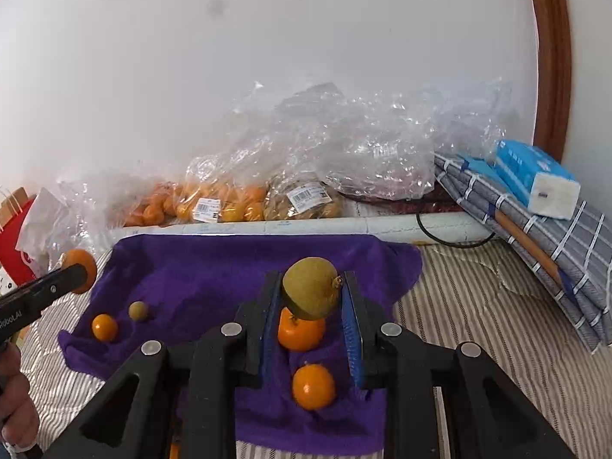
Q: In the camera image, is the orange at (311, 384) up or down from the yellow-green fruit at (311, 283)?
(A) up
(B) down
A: (B)
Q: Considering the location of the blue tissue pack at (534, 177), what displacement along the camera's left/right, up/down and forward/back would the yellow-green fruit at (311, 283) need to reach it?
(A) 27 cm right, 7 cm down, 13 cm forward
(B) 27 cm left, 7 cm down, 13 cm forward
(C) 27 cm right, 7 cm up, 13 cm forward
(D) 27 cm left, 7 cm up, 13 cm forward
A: (C)
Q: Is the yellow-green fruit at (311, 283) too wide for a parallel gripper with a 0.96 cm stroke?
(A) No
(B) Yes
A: (B)
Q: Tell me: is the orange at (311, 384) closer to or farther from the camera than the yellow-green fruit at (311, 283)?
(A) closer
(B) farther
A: (B)
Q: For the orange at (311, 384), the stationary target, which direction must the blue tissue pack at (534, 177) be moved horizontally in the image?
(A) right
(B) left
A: (B)
